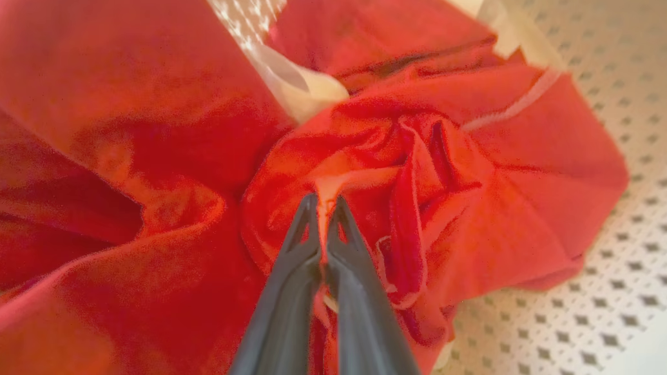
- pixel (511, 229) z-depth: 16.9 cm
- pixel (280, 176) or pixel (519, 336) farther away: pixel (519, 336)
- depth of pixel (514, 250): 17.0 cm
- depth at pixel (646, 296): 14.3 cm
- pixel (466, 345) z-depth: 19.2 cm
